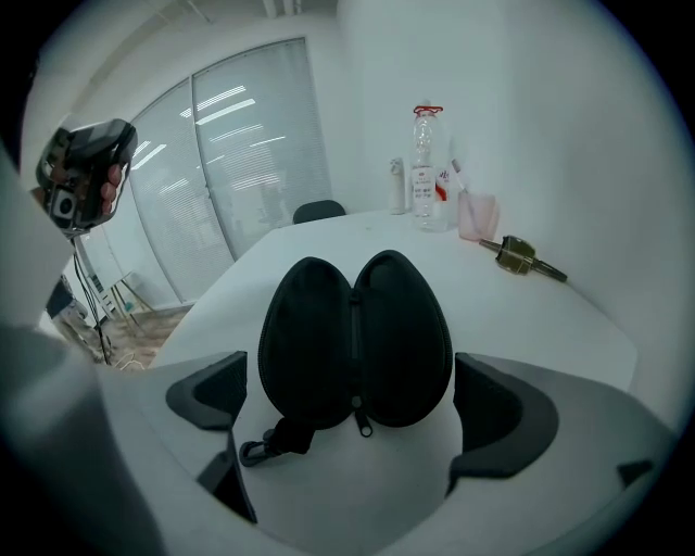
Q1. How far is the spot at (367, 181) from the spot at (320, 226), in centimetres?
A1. roughly 65.7 cm

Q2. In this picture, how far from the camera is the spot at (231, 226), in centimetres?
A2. roughly 137.9 cm

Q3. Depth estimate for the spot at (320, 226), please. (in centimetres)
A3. roughly 58.4 cm

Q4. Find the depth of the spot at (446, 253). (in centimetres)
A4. roughly 26.9 cm

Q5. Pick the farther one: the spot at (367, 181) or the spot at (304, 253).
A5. the spot at (367, 181)

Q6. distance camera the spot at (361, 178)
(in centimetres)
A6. roughly 111.8 cm

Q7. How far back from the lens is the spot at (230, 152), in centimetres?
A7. roughly 105.4 cm

